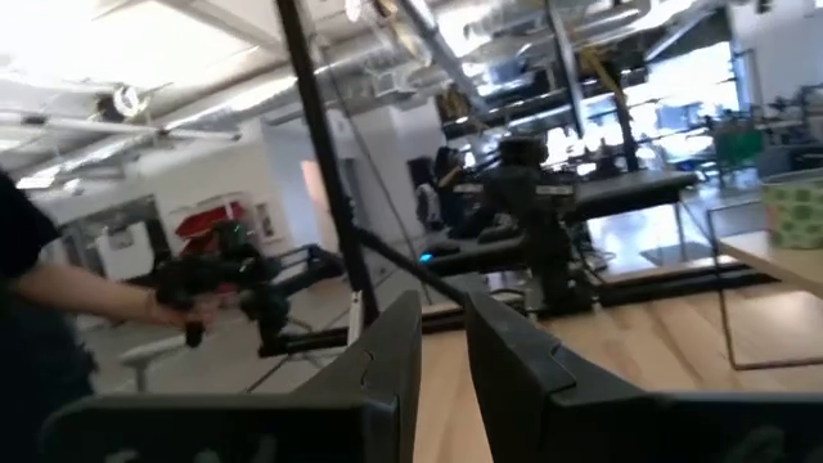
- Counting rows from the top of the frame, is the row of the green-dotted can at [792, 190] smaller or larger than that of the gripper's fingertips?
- smaller
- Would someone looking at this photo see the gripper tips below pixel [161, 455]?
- no
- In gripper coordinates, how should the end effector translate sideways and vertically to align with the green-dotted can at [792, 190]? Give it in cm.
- right by 30.8 cm and down by 3.1 cm
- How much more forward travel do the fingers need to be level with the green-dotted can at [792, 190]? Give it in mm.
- around 241 mm
